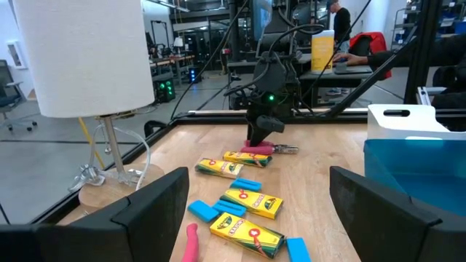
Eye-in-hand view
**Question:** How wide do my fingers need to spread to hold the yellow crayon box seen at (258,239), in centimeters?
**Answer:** Approximately 3.4 cm.

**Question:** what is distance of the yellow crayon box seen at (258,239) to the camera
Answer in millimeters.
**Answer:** Approximately 297 mm.

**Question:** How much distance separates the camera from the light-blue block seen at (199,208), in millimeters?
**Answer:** Approximately 369 mm.

